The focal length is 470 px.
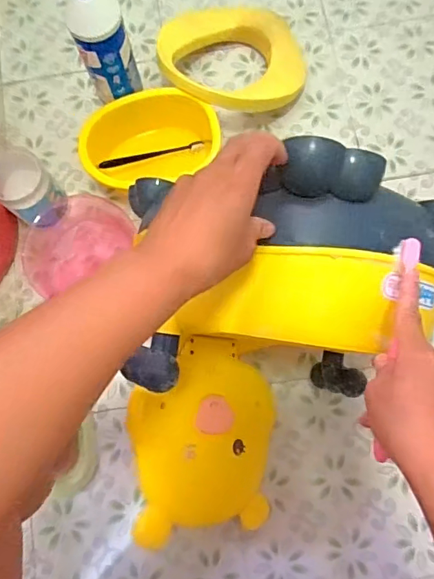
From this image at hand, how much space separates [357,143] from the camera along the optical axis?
31.90 inches

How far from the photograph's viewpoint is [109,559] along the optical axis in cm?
66.7

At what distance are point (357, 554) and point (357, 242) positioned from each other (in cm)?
51.3

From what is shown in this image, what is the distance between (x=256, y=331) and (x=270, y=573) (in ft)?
1.482

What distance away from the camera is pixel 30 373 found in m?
0.239

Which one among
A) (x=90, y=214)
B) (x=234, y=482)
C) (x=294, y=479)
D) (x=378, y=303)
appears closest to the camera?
(x=378, y=303)

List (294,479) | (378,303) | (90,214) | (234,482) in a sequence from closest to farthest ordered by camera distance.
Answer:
(378,303)
(234,482)
(294,479)
(90,214)

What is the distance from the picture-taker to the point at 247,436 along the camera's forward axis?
0.637 meters

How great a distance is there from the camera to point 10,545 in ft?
1.015

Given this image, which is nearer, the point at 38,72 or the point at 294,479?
the point at 294,479

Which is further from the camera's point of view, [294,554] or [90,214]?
[90,214]

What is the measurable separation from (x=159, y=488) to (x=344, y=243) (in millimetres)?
368

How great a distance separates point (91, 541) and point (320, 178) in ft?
1.975

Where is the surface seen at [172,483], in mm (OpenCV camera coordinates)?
(-55, 237, 565)

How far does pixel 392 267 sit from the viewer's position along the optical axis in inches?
15.28

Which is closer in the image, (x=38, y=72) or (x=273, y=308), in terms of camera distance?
(x=273, y=308)

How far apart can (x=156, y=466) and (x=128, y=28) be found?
2.488 ft

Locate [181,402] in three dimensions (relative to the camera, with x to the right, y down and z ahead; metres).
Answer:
(-0.045, 0.143, 0.584)

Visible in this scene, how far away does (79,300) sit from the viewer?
0.845ft

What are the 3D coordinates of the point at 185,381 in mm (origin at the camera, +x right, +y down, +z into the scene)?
(-40, 118, 593)

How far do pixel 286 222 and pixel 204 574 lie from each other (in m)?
0.539

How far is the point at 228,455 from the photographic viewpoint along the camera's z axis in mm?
615

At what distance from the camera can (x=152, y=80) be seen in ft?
2.774
